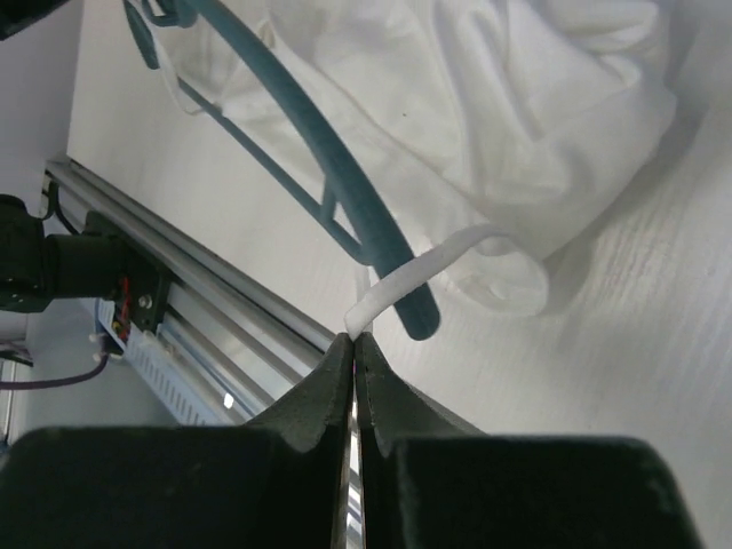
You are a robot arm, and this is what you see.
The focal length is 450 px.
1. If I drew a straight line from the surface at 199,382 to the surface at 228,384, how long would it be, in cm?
4.0 centimeters
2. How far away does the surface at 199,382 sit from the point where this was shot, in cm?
37.5 centimeters
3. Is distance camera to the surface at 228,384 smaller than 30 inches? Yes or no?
yes
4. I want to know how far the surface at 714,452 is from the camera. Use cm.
15.8 centimeters
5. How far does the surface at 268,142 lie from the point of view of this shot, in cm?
30.0 centimeters
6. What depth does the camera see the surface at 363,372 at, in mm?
106 millimeters
